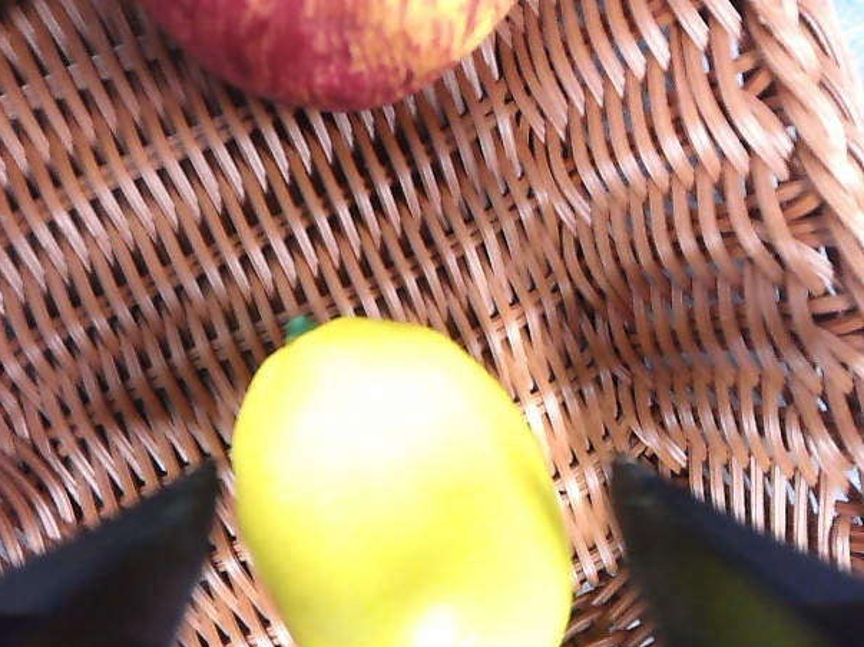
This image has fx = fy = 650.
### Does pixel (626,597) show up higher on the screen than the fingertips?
no

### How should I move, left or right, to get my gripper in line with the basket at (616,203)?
right

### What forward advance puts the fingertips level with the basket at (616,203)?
about 2.9 centimetres

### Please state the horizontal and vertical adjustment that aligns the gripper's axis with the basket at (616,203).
4.4 centimetres right, 5.1 centimetres up

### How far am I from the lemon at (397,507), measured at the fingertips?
about 4.0 centimetres

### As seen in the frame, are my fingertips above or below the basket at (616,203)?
below

